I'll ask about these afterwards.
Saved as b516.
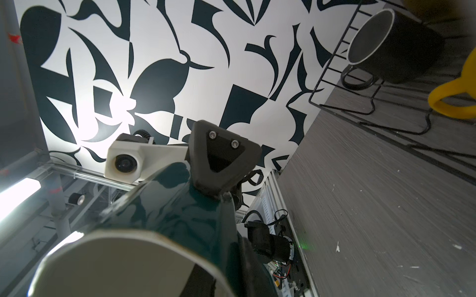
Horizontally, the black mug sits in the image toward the right.
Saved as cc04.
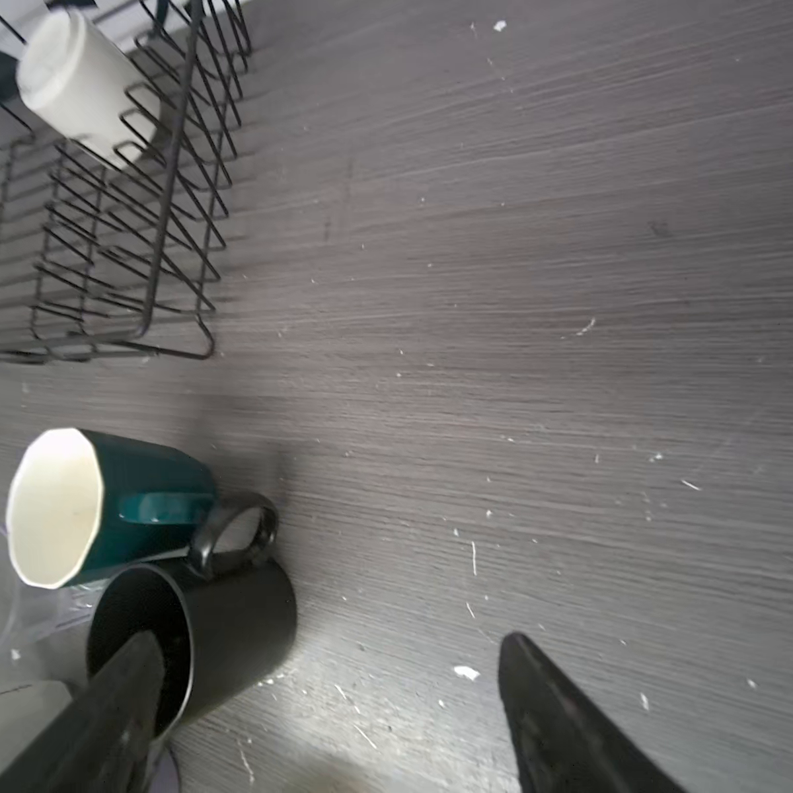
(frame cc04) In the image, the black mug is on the left.
